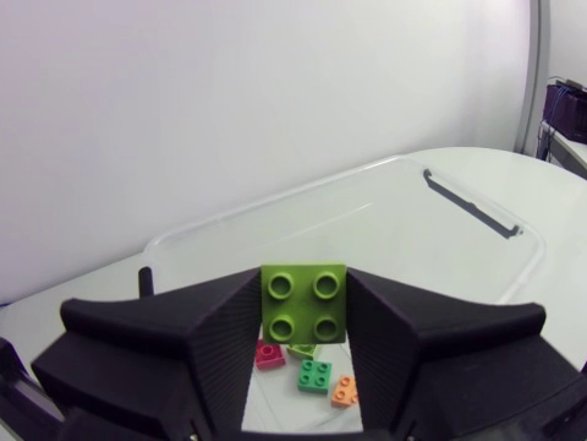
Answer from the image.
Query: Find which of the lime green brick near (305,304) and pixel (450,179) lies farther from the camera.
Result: Probably pixel (450,179).
